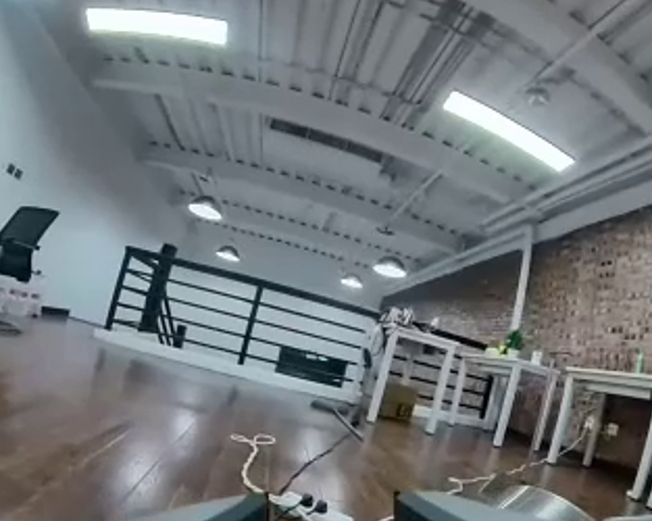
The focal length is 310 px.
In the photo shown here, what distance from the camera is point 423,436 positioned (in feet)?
6.41

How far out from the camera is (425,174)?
4.16 m

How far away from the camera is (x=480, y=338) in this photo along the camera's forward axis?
4.06m

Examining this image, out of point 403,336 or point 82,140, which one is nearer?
point 403,336

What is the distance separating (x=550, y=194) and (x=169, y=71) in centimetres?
432.5

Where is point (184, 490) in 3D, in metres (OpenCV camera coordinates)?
(-0.366, 0.555, 0.608)

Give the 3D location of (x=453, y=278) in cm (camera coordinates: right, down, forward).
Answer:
(227.9, 25.8, 546.5)

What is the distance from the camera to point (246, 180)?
4.97 meters

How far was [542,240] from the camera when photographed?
11.545 ft

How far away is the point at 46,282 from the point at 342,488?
4.27 m

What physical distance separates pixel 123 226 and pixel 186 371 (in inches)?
138.35

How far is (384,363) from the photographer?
219.3 cm

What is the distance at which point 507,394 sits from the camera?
2198 mm

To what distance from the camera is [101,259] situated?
4.27 metres

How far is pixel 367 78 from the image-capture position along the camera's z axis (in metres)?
2.98

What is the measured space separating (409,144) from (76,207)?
4.10m

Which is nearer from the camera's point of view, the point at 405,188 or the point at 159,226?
the point at 405,188

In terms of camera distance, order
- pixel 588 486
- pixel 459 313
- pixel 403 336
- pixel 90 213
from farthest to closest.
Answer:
pixel 459 313, pixel 90 213, pixel 403 336, pixel 588 486

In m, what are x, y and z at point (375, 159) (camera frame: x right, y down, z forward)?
(0.594, -1.238, 3.866)

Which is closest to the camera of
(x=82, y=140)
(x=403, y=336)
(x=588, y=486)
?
(x=588, y=486)

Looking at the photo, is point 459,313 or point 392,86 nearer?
point 392,86

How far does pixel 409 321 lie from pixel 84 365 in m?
2.23

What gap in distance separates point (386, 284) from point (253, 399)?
5.20 metres
